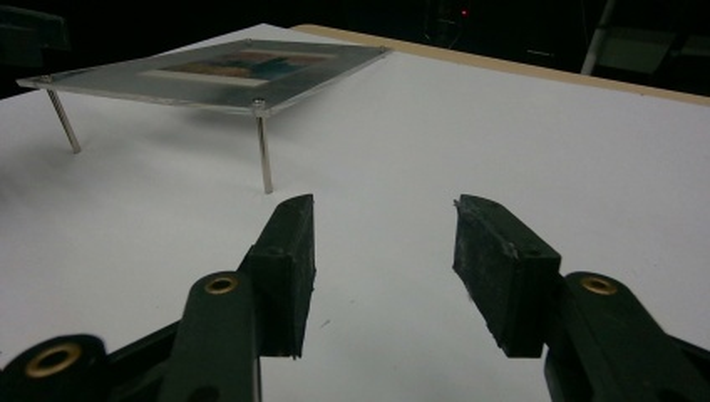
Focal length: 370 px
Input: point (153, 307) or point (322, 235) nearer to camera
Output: point (153, 307)
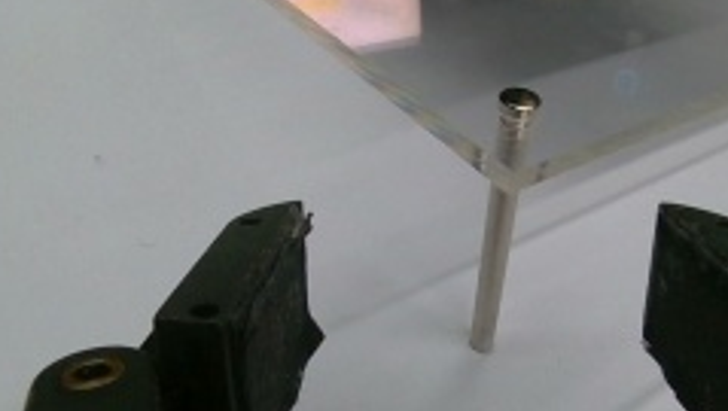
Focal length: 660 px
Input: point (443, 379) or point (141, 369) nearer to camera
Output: point (141, 369)
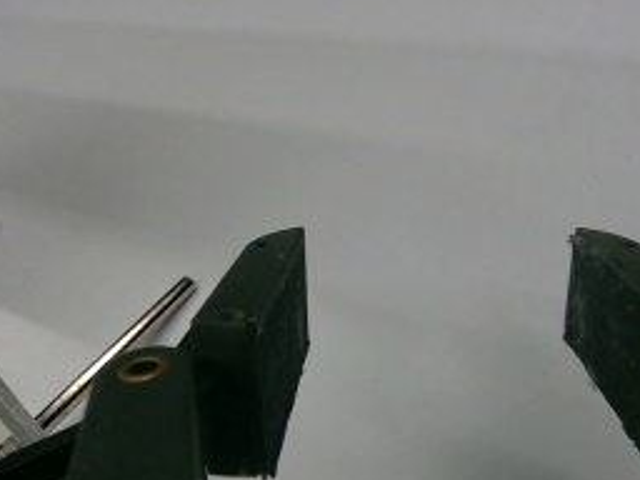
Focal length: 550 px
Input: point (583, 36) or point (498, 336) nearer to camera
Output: point (498, 336)
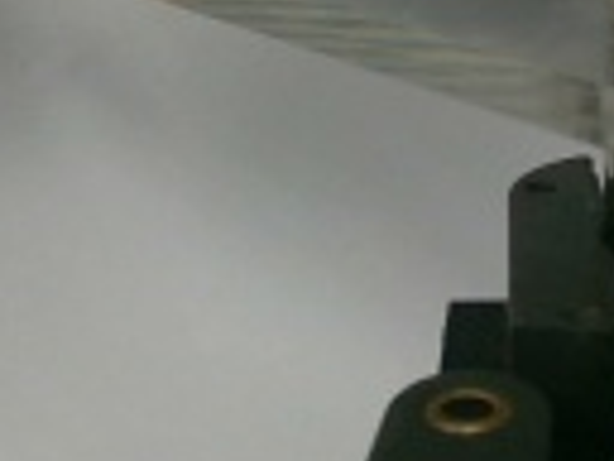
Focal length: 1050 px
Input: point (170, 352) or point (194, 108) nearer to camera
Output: point (170, 352)
